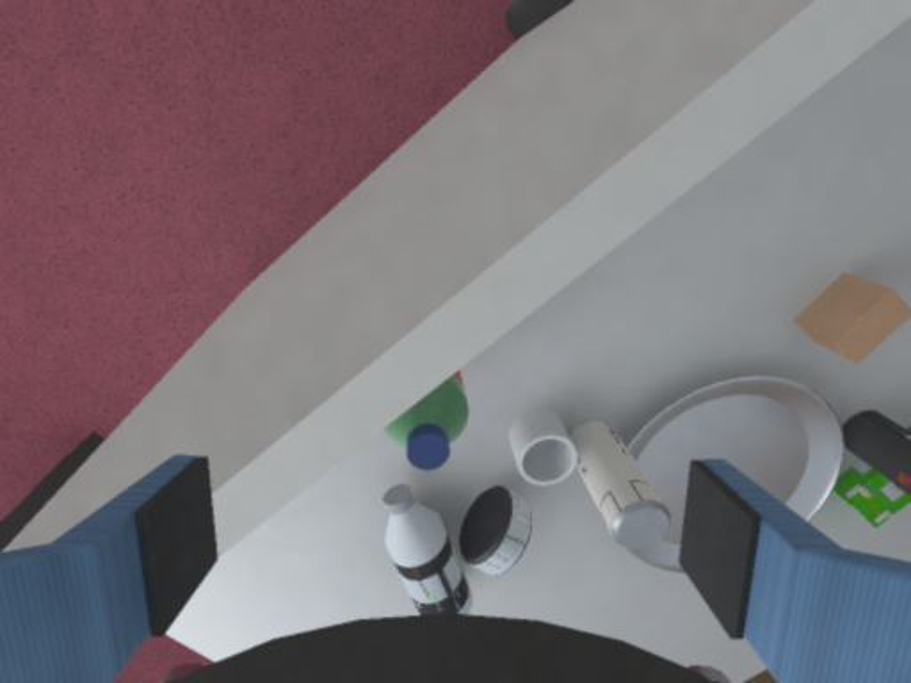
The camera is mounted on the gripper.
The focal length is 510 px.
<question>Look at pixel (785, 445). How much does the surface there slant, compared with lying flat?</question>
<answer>Roughly 0 deg</answer>
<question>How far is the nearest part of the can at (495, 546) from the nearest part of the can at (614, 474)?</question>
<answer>Roughly 6 centimetres</answer>
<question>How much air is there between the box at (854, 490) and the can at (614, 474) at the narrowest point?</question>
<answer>Roughly 29 centimetres</answer>
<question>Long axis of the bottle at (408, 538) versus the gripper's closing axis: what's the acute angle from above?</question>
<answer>Roughly 72 deg</answer>
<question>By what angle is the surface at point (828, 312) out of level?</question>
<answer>Roughly 90 deg</answer>
